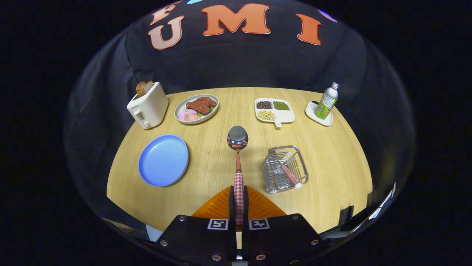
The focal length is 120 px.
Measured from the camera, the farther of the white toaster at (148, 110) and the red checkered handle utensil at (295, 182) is the white toaster.
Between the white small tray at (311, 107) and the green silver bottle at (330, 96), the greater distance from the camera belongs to the white small tray.
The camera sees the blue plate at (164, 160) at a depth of 33.3 centimeters.
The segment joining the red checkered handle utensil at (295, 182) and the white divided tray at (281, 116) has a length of 30.2 centimeters.
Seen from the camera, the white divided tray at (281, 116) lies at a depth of 42.3 centimeters.
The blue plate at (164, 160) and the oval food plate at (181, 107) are 30.0 centimeters apart.
